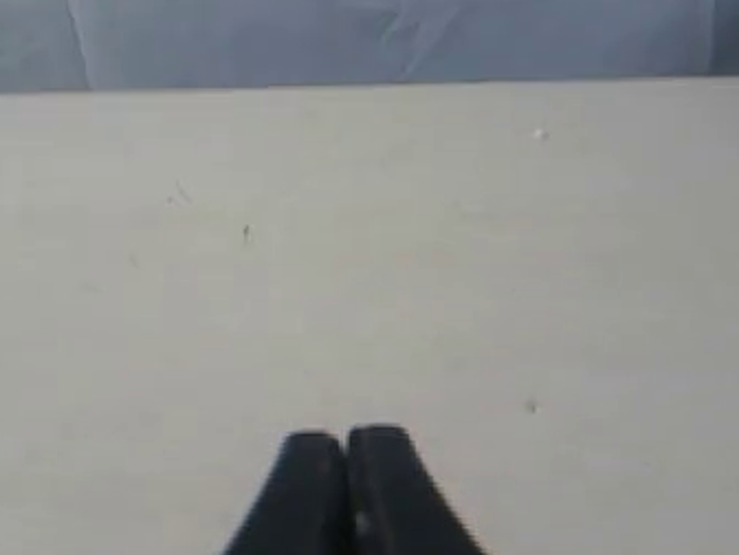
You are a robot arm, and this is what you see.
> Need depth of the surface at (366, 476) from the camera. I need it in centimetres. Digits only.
10.4
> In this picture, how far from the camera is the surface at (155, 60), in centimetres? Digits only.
82.8
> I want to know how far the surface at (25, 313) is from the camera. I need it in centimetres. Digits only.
48.9
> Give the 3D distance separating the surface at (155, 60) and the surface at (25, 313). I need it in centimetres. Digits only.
38.6
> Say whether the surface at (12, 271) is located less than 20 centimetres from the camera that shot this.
Nope
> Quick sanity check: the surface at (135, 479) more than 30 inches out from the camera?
Nope
